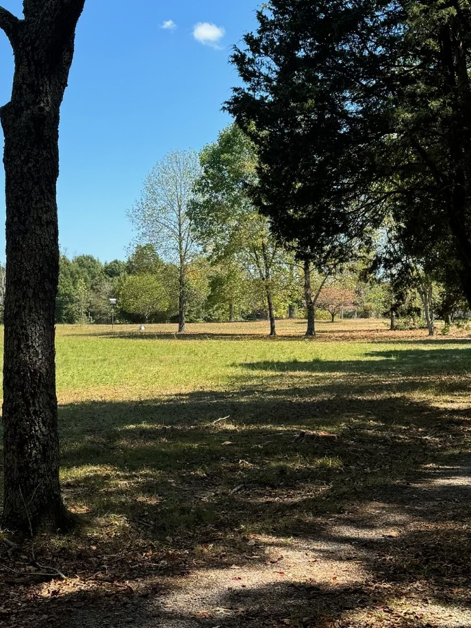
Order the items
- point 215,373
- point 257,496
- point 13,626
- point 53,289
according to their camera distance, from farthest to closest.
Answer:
point 215,373 → point 257,496 → point 53,289 → point 13,626

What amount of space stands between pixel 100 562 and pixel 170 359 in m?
25.2

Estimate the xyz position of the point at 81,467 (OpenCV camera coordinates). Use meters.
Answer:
(-2.09, 2.08, 9.81)

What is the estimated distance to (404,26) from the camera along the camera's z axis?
43.6 feet

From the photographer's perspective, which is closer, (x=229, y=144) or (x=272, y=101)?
(x=272, y=101)

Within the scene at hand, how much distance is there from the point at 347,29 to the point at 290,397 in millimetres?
8630

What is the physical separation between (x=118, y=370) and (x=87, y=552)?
66.5 feet

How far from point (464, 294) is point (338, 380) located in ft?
24.1

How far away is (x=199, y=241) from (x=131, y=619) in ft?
146

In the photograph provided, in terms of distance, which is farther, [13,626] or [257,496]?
[257,496]

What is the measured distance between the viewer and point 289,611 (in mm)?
5094

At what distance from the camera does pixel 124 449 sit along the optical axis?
444 inches

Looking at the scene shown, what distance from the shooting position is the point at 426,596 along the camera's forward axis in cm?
538

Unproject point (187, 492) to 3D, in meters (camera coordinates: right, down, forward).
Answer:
(-0.57, 2.09, 8.59)

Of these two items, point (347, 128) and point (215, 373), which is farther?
point (215, 373)

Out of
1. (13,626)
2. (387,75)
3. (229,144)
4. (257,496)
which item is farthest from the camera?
(229,144)

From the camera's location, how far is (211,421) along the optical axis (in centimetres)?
1415

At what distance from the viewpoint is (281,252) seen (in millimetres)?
48623

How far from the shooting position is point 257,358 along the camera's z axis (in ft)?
104

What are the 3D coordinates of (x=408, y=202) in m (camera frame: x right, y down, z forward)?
(3.35, -2.17, 14.73)

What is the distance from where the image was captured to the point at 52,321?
653cm

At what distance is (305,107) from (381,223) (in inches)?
120

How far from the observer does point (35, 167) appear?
632 cm
